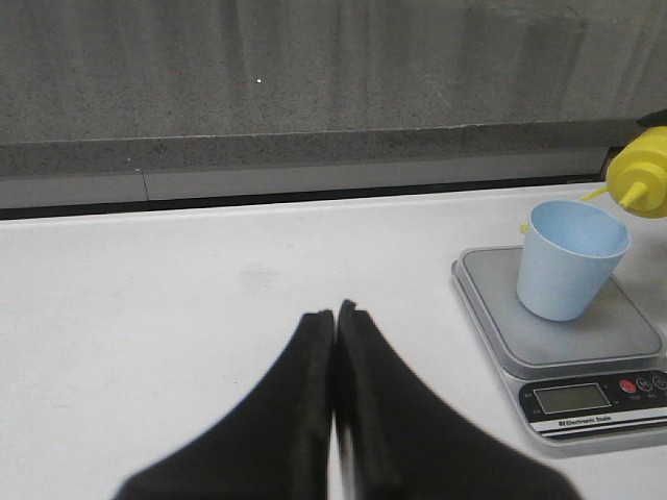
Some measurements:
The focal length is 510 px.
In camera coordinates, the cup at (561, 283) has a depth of 40.4 centimetres.
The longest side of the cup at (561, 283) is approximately 10.1 centimetres.
